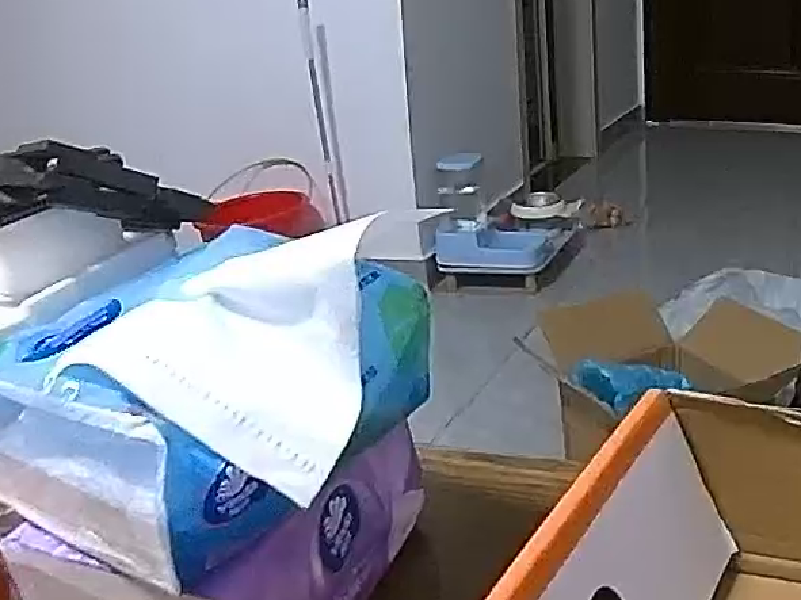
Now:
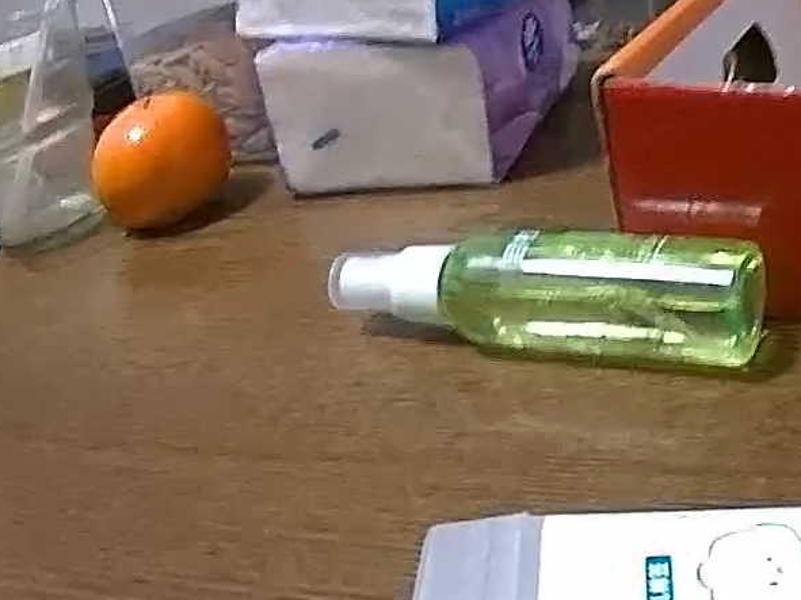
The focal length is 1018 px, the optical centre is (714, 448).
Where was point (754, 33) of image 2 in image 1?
[605, 597]
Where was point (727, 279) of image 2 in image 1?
out of view
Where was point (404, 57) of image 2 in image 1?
[153, 594]
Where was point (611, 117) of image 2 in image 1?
out of view
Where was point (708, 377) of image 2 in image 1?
out of view
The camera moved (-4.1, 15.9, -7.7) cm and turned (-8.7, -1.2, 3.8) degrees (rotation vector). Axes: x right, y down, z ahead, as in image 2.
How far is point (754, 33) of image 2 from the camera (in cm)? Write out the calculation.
Match in image 1: (605, 597)
Lens distortion: too large to triangulate
Depth ≈ 36.3 cm
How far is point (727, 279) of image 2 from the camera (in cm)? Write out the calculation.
Match in image 1: out of view, so can't triangulate
Depth ≈ 25.1 cm
